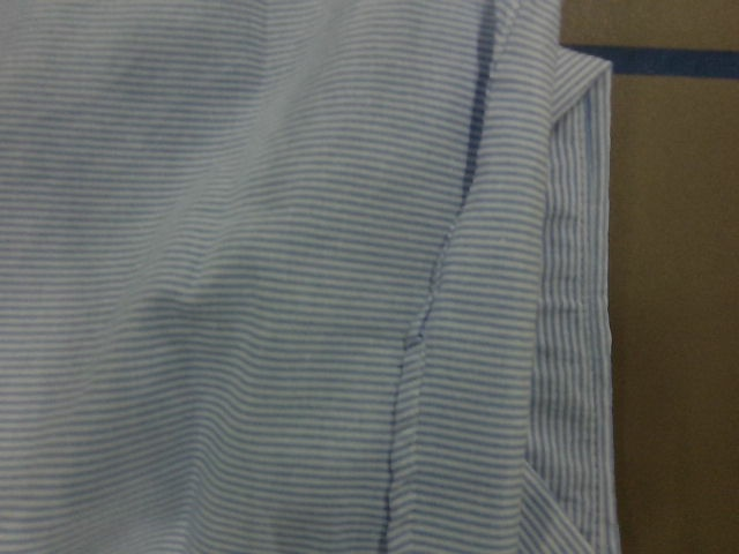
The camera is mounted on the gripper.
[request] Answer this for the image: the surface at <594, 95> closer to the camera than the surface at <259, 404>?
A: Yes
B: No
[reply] B
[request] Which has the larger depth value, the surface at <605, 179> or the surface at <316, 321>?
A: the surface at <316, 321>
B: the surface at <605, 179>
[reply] B
